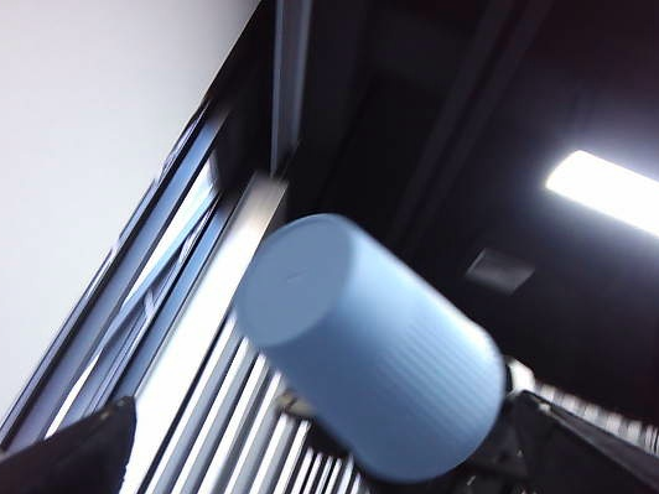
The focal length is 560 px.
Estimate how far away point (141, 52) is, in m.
1.158
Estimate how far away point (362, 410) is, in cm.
20.4
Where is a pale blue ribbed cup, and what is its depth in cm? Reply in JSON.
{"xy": [400, 377], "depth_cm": 19.5}
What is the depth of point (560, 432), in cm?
11.1
